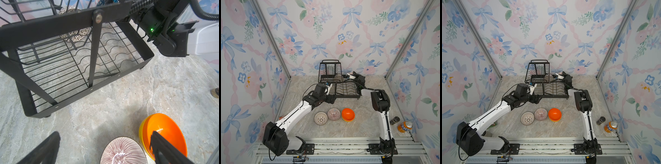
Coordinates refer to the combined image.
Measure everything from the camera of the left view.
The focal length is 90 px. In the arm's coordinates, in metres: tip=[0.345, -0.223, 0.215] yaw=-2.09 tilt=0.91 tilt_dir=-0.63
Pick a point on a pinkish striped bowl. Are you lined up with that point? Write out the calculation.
Pinkish striped bowl: at (122, 152)
Spot straight below the gripper: (94, 132)
Gap right in the picture ≈ 0.079 m
Gap up in the picture ≈ -0.046 m
Picture right, in the arm's axes = (cos(yaw), sin(yaw)) = (cos(-2.09), sin(-2.09)) = (-0.496, -0.868)
Picture up, in the arm's axes = (-sin(yaw), cos(yaw)) = (0.868, -0.496)
Move = gap right × picture right + gap up × picture up = 0.079 × (-0.496, -0.868) + (-0.046) × (0.868, -0.496) = (-0.079, -0.046) m
Goal = tip + move = (0.345, -0.223) + (-0.079, -0.046) = (0.266, -0.269) m
Distance to move = √((-0.079)² + (-0.046)²) = 0.091 m
Lined up (within 0.02 m)? 0.091 ≥ 0.02, so no
